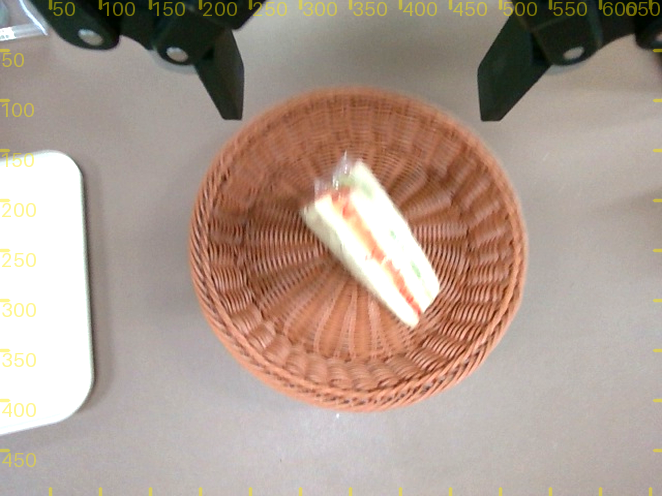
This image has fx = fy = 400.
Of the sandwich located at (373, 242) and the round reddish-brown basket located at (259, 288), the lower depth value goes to the sandwich.
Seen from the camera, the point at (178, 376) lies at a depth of 14 inches.
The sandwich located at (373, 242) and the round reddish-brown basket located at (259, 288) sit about 5 inches from each other.
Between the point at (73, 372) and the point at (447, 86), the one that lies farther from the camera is the point at (447, 86).
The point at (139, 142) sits 17 inches from the camera.
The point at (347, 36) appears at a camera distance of 19 inches.
